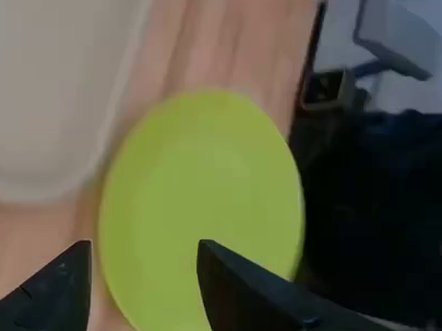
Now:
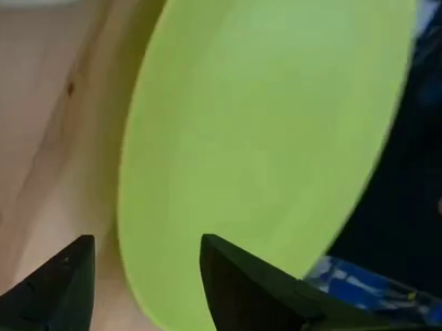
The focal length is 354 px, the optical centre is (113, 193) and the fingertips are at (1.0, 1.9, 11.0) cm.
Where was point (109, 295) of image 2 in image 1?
[114, 327]
